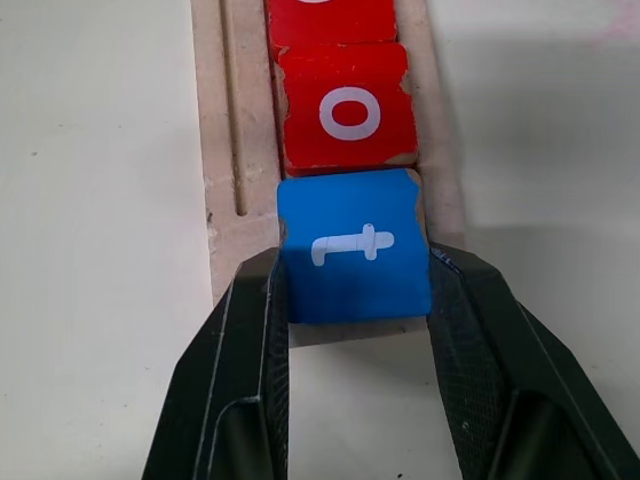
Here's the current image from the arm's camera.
> Compare the depth of the point at (230, 327) and the point at (522, 32). Which is farther?
point at (522, 32)
> Give me the range from the camera to the point at (550, 258). Give it in cm. No need to be exact. Just the number.
12
> The point at (261, 367) — depth? Give it in cm. No need to be exact. Just the number.
6
> What's the range from the camera to the point at (109, 173)? Give it in cm. No need to be exact. Just the number.
12
